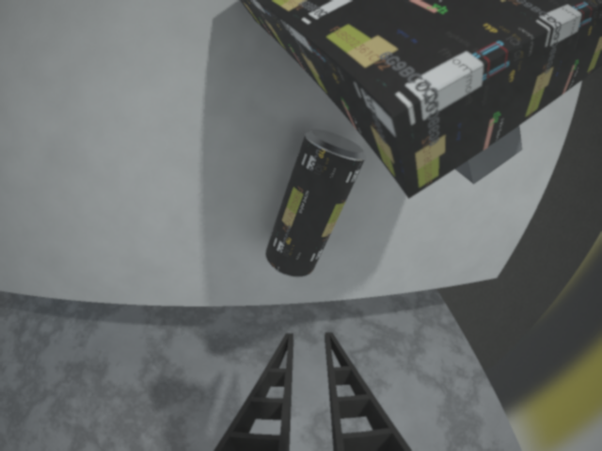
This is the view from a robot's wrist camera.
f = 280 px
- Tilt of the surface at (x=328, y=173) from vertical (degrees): 75
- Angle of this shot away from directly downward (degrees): 37
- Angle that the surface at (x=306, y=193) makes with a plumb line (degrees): 51
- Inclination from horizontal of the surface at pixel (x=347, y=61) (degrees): 63
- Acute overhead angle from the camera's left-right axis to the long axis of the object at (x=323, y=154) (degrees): 72
